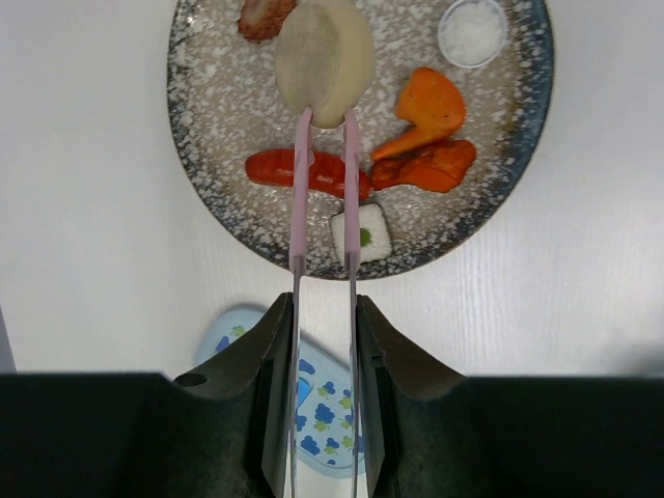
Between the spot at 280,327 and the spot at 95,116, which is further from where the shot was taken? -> the spot at 95,116
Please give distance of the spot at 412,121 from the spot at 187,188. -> about 18.8cm
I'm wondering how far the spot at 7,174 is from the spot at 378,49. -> about 33.9cm
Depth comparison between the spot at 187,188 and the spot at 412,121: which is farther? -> the spot at 187,188
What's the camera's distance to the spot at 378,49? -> about 28.5cm
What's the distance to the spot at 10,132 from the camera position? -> about 34.7cm
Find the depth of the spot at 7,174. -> about 35.7cm
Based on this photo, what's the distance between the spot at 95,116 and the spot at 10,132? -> about 8.5cm
